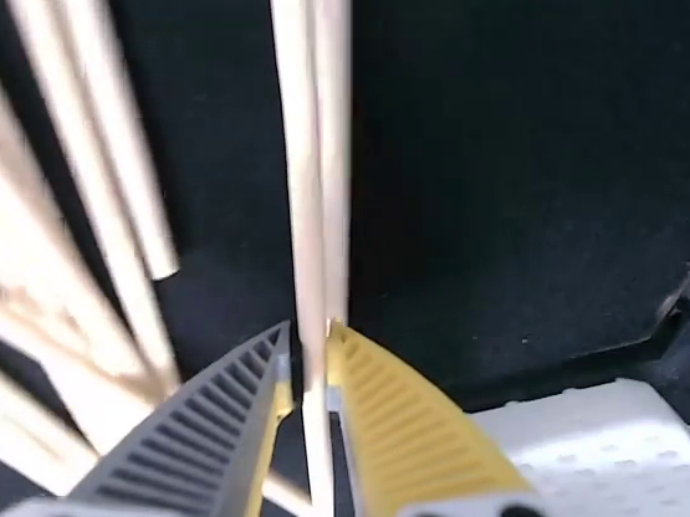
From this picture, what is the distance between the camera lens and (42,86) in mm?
102

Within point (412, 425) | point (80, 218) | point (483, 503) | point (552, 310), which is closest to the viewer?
point (483, 503)

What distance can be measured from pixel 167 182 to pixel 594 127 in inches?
3.47

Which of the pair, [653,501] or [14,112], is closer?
[14,112]

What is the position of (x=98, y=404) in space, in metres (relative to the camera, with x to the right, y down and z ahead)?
(-0.061, 0.036, 0.139)

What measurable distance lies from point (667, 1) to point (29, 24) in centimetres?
11.4

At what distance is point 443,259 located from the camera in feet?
0.431

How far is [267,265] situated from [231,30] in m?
0.051

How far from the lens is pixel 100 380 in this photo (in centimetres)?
13.4

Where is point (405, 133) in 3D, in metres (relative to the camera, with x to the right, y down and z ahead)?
(0.012, -0.025, 0.114)

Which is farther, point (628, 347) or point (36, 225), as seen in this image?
point (628, 347)

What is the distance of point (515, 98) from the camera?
0.112 meters

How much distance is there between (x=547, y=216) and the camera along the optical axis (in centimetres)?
12.7

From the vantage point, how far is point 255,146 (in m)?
0.113

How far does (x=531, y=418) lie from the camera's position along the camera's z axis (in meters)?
0.149

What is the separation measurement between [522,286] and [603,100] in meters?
0.046

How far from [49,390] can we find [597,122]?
0.143 m

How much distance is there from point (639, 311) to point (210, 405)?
10.8 cm

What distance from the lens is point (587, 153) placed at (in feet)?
0.393

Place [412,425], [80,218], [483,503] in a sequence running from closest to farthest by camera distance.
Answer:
[483,503] < [412,425] < [80,218]

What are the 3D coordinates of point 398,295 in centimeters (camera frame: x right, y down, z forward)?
(1.3, 0.9, 13.6)

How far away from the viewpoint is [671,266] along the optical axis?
0.452 ft

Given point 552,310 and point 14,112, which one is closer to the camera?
point 14,112
